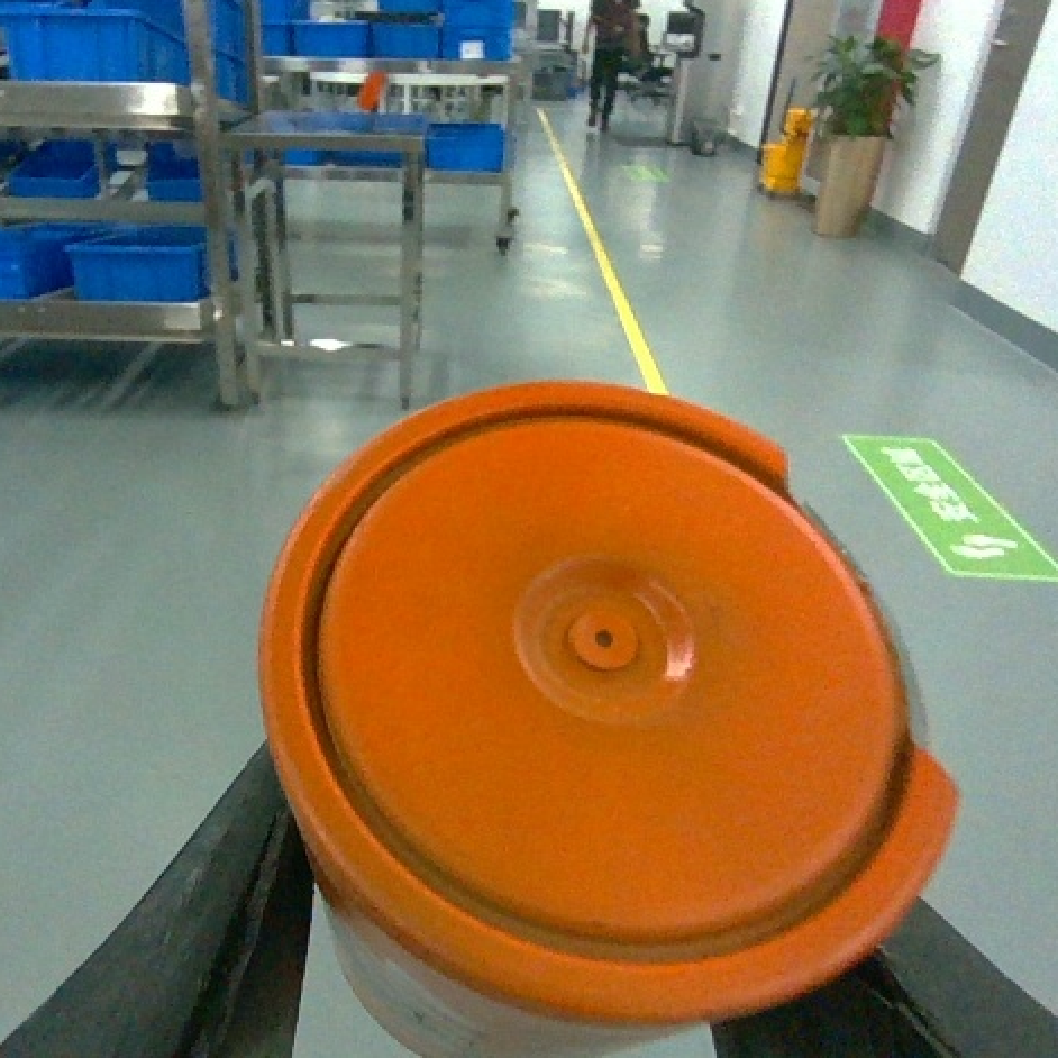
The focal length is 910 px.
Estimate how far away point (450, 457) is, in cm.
6.9
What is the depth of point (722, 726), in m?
0.07
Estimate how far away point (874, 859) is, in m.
0.06
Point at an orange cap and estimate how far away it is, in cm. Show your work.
Location: (585, 704)
Opposite edges: (304, 831), (865, 594)
Span in pixels = sqrt((865 - 304)**2 + (831 - 594)**2) = 609 px
Real span ~ 4.5 cm
Depth = focal length * real span / span in pixels = 910 * 4.5 / 609 = 6.7 cm
